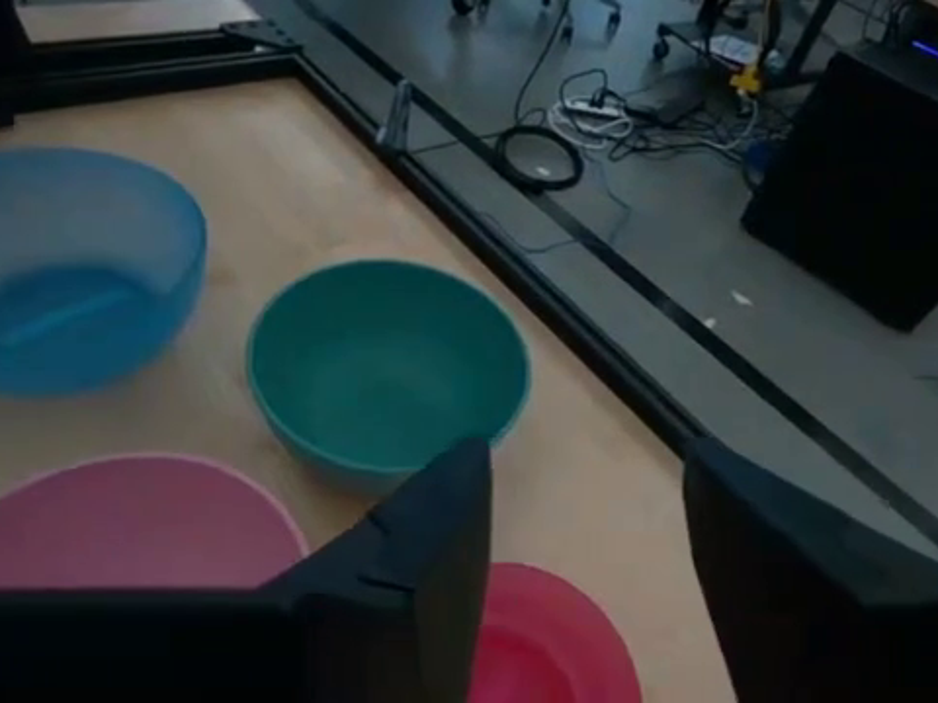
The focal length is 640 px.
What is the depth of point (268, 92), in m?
0.620
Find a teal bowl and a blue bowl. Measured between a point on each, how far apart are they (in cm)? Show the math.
Teal bowl: pixel (389, 368), depth: about 41.0 cm
Blue bowl: pixel (47, 237), depth: about 42.2 cm
Offset in the image plane: about 24.9 cm
Depth offset = 42.2 - 41.0 = 1.2 cm
Total distance = sqrt(offset in the image plane^2 + depth offset^2) = sqrt(24.9^2 + 1.2^2) = 24.9 cm
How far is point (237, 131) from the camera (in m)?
0.568
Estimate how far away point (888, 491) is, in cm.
150.0
